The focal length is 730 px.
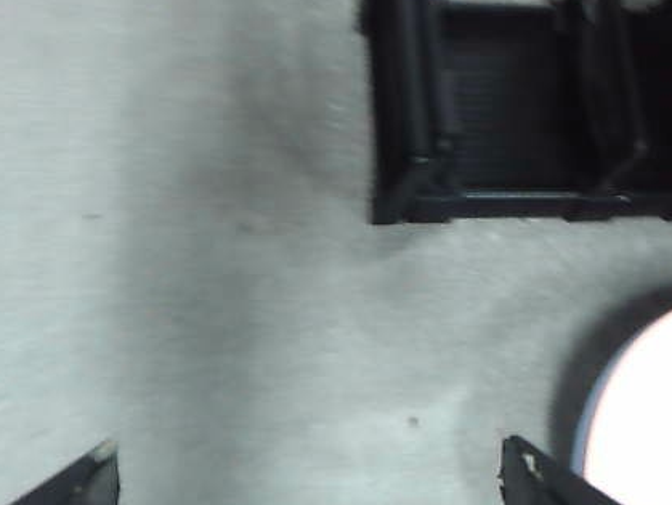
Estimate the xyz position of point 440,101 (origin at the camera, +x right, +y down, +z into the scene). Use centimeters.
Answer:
(4.3, -6.3, 30.8)

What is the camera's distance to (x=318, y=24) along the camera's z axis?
39.9 centimetres

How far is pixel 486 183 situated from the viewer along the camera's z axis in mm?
379

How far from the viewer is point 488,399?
357 mm

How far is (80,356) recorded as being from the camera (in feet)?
1.087

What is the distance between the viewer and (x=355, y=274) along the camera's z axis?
363 mm

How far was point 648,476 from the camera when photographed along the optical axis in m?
0.358

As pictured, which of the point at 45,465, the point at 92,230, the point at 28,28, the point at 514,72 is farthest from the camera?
the point at 514,72

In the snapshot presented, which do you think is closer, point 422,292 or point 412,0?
point 412,0

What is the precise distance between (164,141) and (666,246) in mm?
269

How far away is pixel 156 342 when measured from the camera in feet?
1.110

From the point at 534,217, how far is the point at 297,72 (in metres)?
0.146

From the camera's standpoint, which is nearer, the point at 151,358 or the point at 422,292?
the point at 151,358

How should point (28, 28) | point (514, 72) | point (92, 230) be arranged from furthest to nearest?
point (514, 72) > point (28, 28) > point (92, 230)

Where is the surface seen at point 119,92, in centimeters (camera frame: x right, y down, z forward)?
(-10.9, -8.1, 37.0)

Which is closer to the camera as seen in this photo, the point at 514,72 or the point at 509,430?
the point at 509,430

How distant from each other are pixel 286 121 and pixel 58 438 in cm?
19.1

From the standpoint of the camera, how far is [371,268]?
36.6 cm

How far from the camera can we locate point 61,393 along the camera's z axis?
0.325m

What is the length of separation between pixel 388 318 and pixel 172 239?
0.371 ft

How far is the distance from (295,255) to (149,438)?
4.38 inches

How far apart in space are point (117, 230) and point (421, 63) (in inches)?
6.36

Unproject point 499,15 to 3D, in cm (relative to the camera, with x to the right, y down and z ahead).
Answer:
(8.7, -12.6, 39.8)
